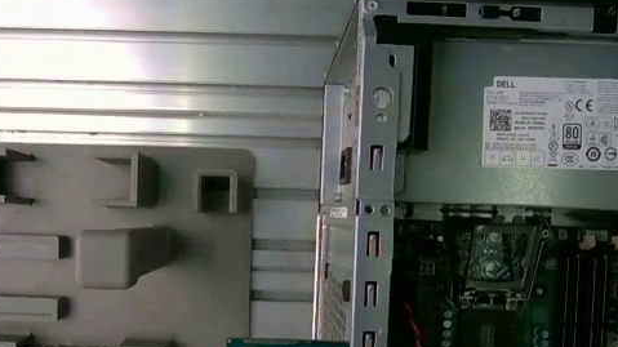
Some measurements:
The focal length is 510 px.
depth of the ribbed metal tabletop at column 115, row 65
Approx. 15.7 in.
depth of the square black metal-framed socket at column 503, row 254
Approx. 14.8 in.
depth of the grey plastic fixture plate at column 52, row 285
Approx. 15.5 in.
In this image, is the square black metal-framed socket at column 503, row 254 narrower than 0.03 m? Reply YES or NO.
NO.
